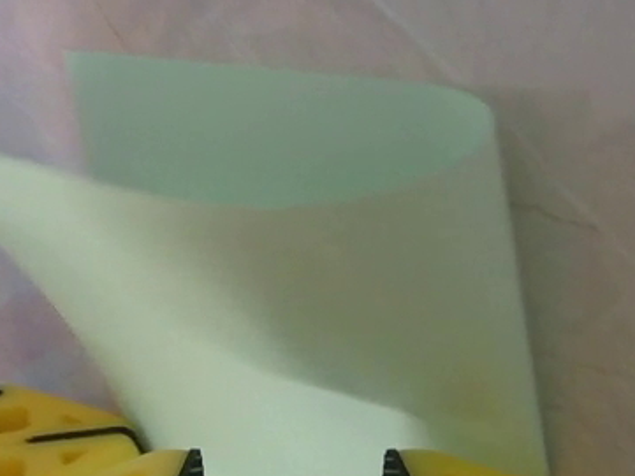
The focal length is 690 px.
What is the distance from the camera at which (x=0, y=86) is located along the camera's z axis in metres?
0.146

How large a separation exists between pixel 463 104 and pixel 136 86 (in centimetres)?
6.1

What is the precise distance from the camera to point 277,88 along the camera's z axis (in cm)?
9.6

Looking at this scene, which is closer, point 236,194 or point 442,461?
point 442,461

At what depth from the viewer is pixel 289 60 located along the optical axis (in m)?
0.093

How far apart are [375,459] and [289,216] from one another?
4.1 centimetres

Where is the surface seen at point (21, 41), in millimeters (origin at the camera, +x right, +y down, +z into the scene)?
(-59, -39, 134)

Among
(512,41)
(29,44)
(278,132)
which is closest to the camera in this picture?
(512,41)

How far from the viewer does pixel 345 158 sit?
0.093 metres

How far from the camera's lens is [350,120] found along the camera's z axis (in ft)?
0.295

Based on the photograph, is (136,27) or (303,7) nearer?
(303,7)

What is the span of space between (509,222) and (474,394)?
0.080 ft

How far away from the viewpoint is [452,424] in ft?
0.312

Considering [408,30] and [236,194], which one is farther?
[236,194]

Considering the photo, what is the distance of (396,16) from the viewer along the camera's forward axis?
0.081 meters

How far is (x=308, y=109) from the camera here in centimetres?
9.4

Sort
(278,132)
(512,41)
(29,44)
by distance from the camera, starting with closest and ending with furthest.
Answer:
(512,41), (278,132), (29,44)

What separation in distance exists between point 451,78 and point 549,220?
0.019m

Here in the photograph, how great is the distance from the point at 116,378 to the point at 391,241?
0.092 m

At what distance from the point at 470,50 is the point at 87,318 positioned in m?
0.111

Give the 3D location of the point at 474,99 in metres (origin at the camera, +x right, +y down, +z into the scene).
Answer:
(0.017, -0.016, 0.078)

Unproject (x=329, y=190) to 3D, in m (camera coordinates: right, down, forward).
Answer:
(0.002, -0.007, 0.096)

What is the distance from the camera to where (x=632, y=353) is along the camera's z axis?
3.03 inches
